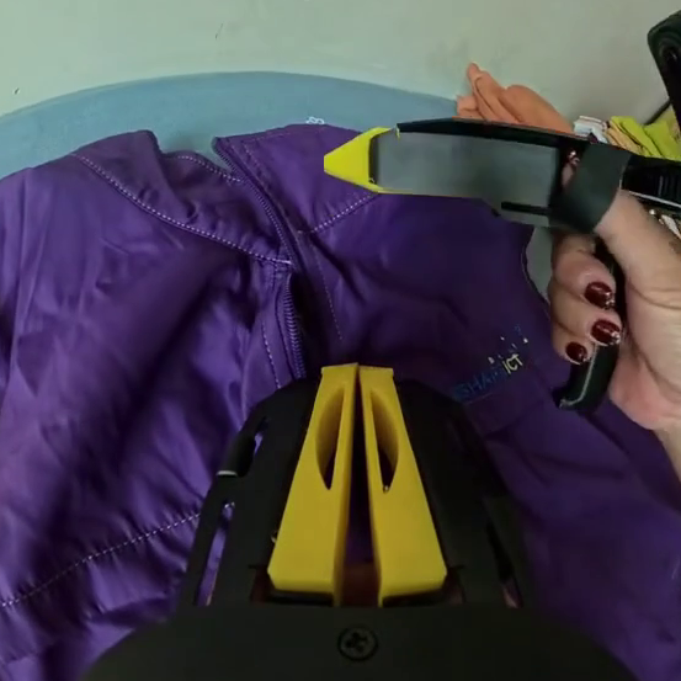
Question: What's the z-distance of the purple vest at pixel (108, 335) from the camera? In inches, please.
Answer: Approximately 6.0 in

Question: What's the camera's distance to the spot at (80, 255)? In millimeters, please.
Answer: Approximately 169 mm

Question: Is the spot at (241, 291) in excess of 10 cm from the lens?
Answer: Yes

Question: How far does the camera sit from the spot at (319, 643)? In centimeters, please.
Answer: Approximately 4.1 cm

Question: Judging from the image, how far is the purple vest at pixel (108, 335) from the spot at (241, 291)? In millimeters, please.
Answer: Approximately 76 mm

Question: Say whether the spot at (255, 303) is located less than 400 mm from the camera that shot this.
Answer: Yes

